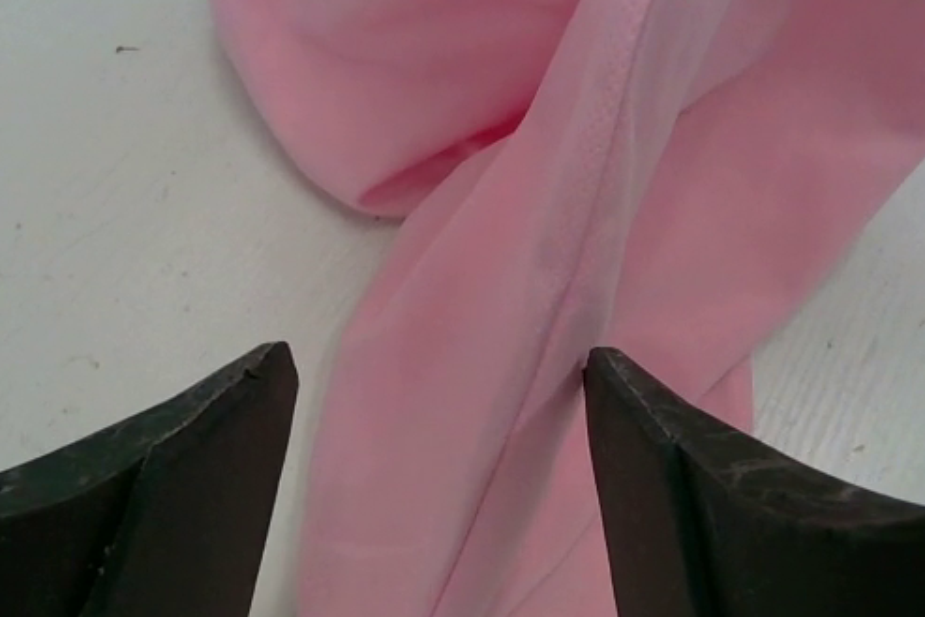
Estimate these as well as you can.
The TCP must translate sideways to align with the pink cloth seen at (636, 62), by 3.3 cm right.
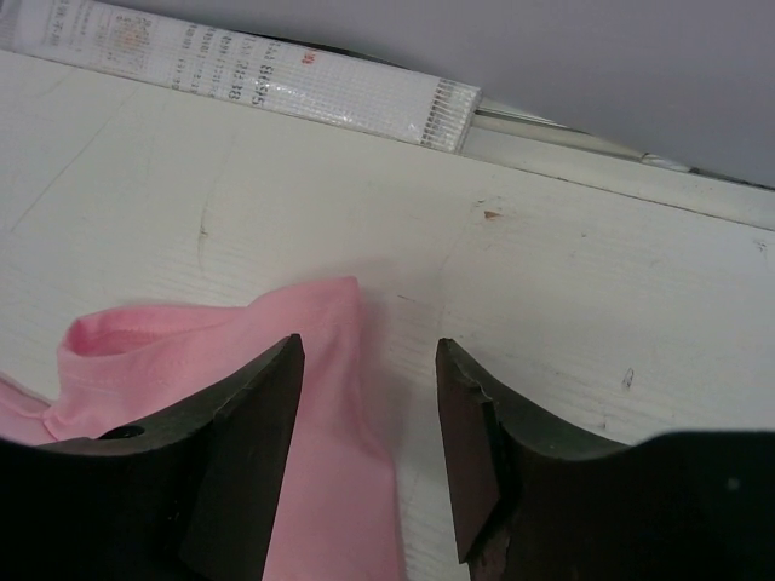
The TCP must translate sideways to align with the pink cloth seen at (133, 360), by 10.6 cm left.
